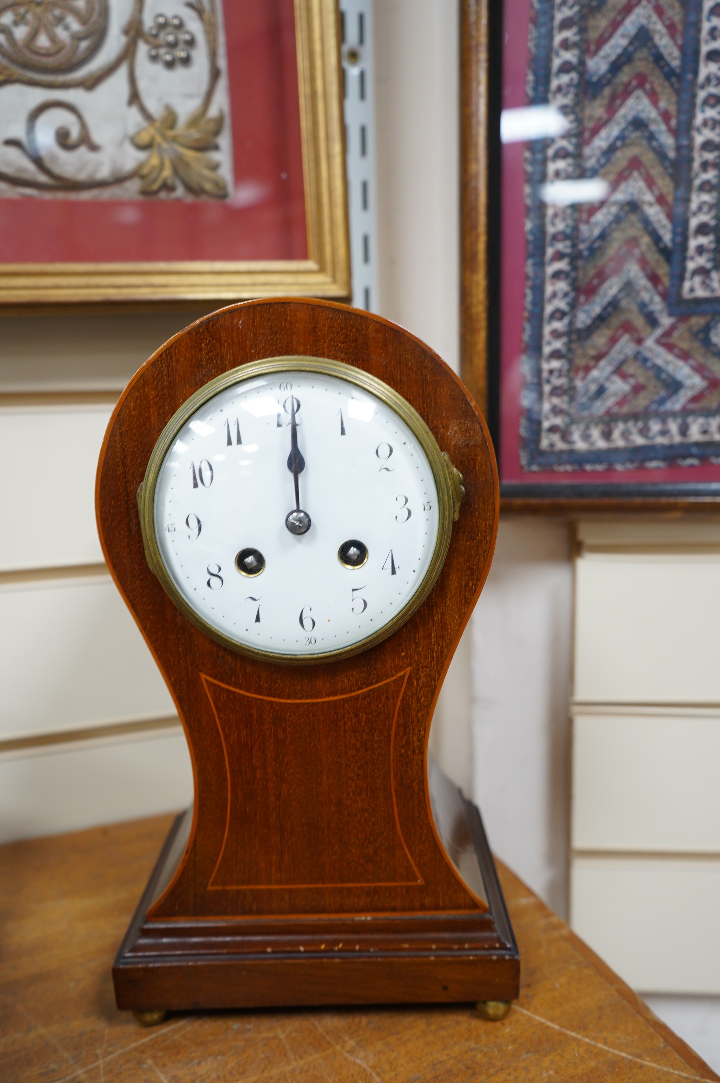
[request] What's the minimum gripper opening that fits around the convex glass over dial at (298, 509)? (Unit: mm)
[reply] Around 119 millimeters, I'd say.
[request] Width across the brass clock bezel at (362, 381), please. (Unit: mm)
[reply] I'd estimate 125 millimeters.
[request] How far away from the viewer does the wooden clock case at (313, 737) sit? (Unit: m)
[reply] Roughly 0.35 meters from the viewpoint.
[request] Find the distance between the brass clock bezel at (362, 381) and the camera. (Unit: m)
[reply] Estimated at 0.33 meters.
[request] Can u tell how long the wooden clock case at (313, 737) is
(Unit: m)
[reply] Roughly 0.30 meters at its longest.
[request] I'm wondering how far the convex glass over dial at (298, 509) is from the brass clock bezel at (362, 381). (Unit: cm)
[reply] I get 6 centimeters.
